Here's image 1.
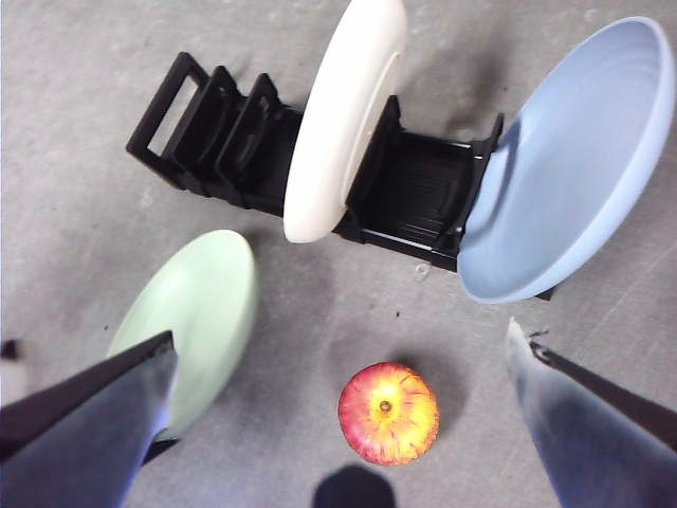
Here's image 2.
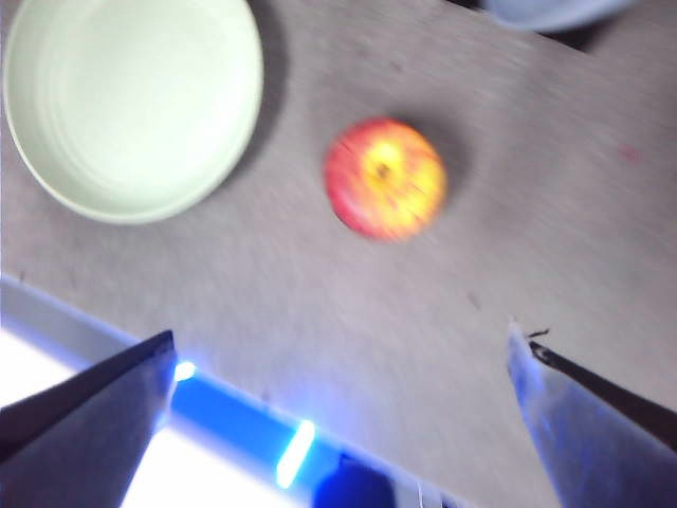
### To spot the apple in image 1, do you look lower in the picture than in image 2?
Yes

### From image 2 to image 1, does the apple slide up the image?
No

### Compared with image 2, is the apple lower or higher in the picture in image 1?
Lower

